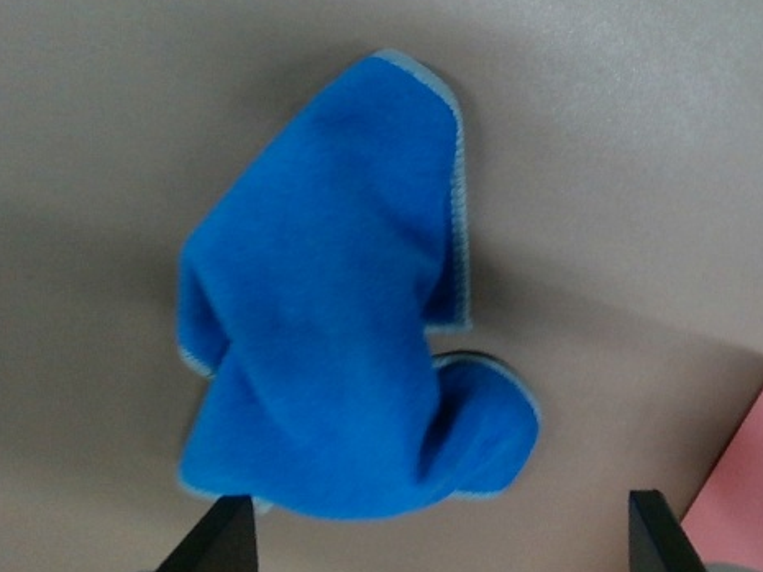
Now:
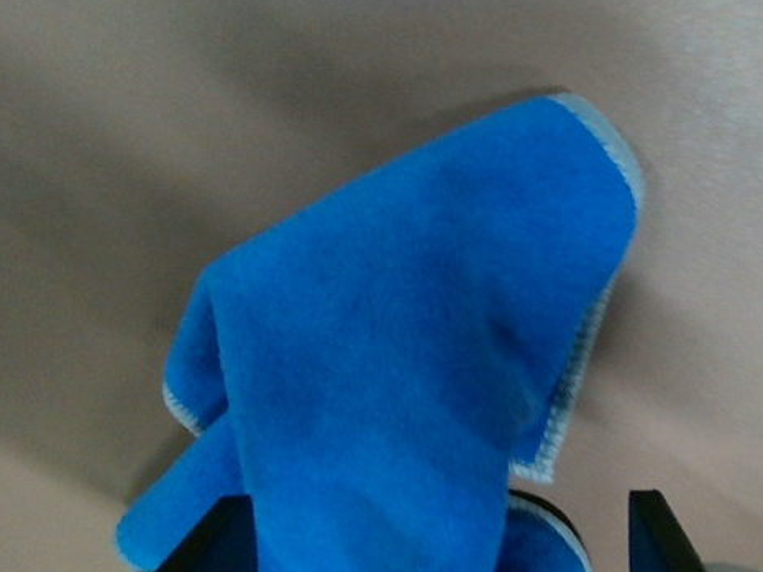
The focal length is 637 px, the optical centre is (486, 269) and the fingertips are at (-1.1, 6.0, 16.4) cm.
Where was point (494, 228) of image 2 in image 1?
[359, 150]
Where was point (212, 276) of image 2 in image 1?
[188, 247]
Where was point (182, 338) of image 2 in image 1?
[183, 307]
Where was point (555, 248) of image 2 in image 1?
[403, 150]
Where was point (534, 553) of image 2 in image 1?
[472, 381]
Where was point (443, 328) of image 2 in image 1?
[341, 218]
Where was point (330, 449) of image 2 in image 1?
[297, 330]
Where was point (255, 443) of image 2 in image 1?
[247, 341]
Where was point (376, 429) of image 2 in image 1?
[320, 303]
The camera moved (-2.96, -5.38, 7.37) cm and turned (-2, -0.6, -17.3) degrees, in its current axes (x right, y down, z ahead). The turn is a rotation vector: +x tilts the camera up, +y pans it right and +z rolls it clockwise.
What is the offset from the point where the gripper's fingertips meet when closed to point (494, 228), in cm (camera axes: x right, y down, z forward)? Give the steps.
In image 1: (359, 150)
Lens distortion: small
Without the rotation = (359, 150) rotated by (2, 0.6, 17.3) degrees = (410, 96)
Shift in y = 96 − 228 = -132 px
Pixels from centre = 96 − 269 = -173 px
Depth = (focal length × move down − pixels from centre × move ahead) ÷ shift = (637 × (-5.38) − (-173) × 7.37) ÷ (-132) = (-3427.06 − (-1275.01)) ÷ (-132) = -2152.05 ÷ (-132) = 16.3 cm
Right of the camera = (x − centre x) × depth ÷ focal length = (494 − 486) × 16.3 ÷ 637 = 0.2 cm
Down from the camera = (y − centre y) × depth ÷ focal length = (228 − 269) × 16.3 ÷ 637 = -1.0 cm
Offset = (right, down, depth) − fingertips = (0.2, -1.0, 16.3) − (-1.1, 6.0, 16.4) = (1.3, -7.0, -0.1) cm
Is that point where the fingertips would close? no
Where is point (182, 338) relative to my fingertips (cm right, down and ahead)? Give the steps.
In image 1: (183, 307)
Lens distortion: small
Without the rotation = (183, 307) rotated by (2, 0.6, 17.3) degrees = (196, 195)
Shift in y = 195 − 338 = -143 px
Pixels from centre = 195 − 269 = -74 px
Depth = (focal length × move down − pixels from centre × move ahead) ÷ shift = (637 × (-5.38) − (-74) × 7.37) ÷ (-143) = (-3427.06 − (-545.38)) ÷ (-143) = -2881.68 ÷ (-143) = 20.2 cm
Right of the camera = (x − centre x) × depth ÷ focal length = (182 − 486) × 20.2 ÷ 637 = -9.6 cm
Down from the camera = (y − centre y) × depth ÷ focal length = (338 − 269) × 20.2 ÷ 637 = 2.2 cm
Offset = (right, down, depth) − fingertips = (-9.6, 2.2, 20.2) − (-1.1, 6.0, 16.4) = (-8.5, -3.8, 3.8) cm
Is that point where the fingertips would close? no
